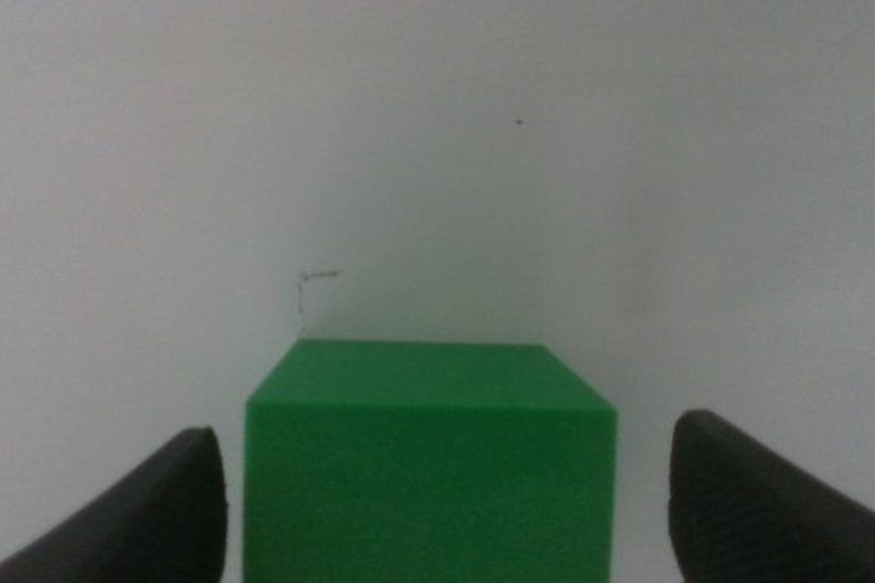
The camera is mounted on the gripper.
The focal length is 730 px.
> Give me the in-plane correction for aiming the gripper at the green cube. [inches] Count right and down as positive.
-0.2, -0.3
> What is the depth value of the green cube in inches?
4.3
